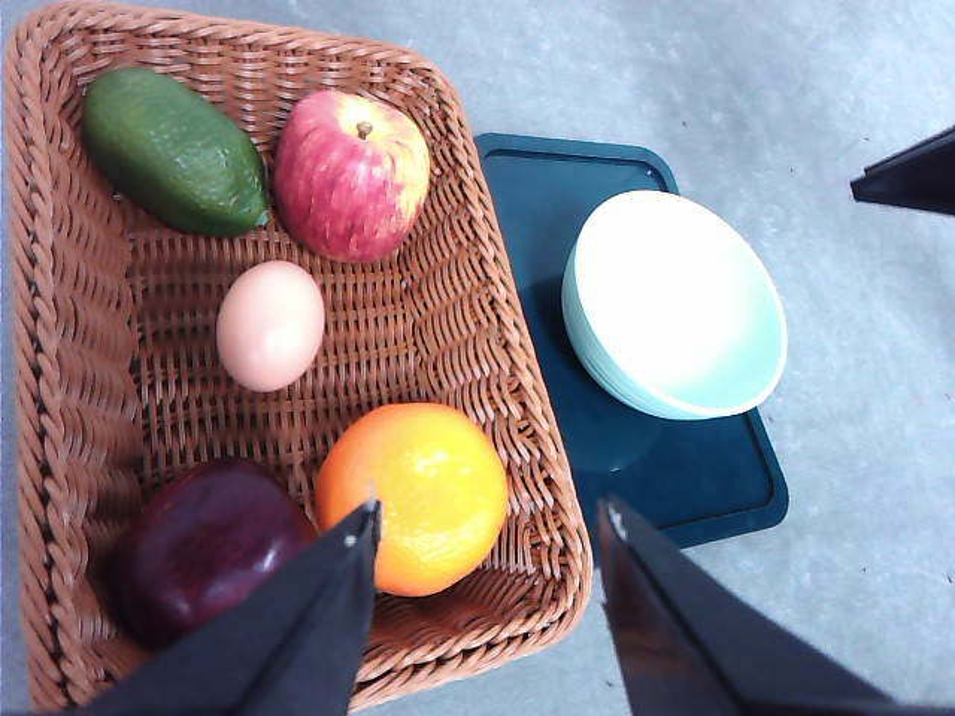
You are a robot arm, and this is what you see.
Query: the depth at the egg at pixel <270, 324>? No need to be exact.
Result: 0.28 m.
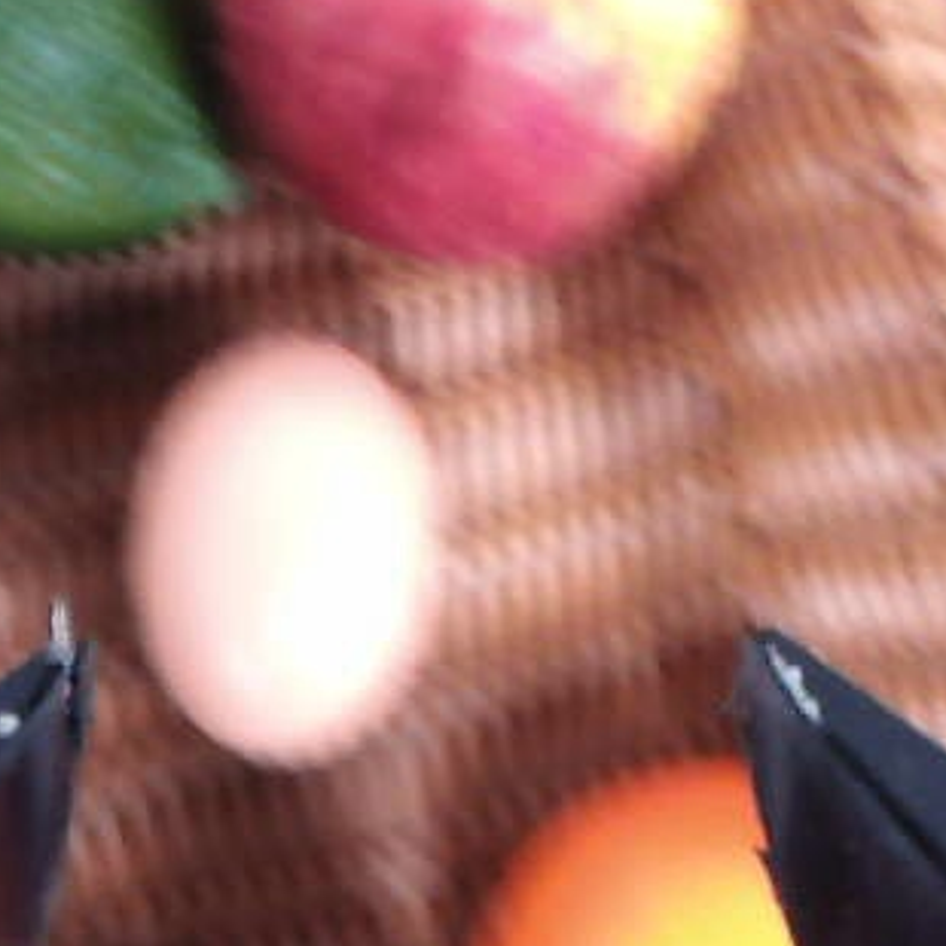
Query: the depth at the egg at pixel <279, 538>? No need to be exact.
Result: 0.19 m.
